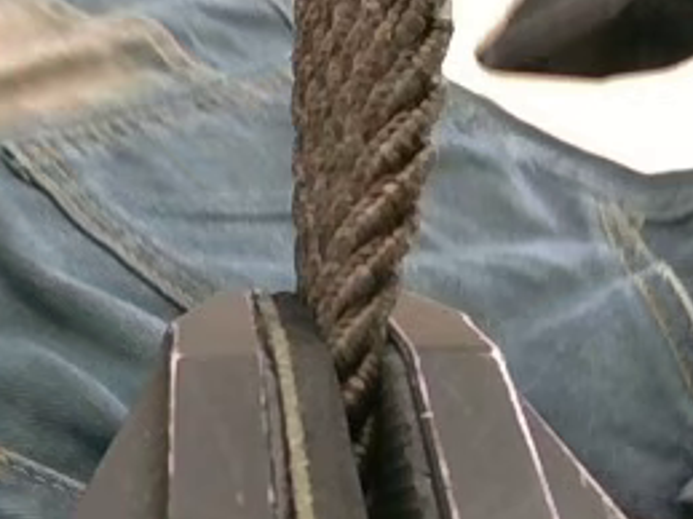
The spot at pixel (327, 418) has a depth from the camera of 7.0 cm.
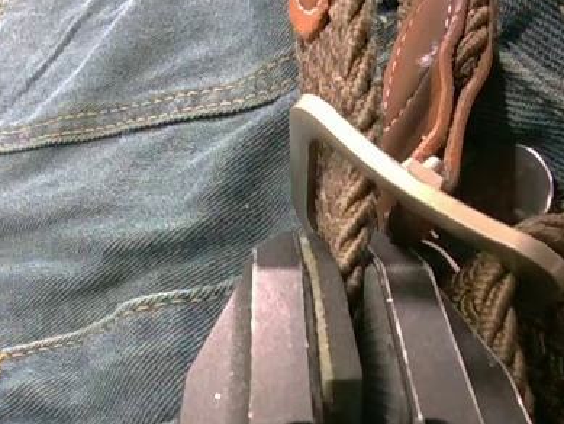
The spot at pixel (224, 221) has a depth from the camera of 14.4 cm.
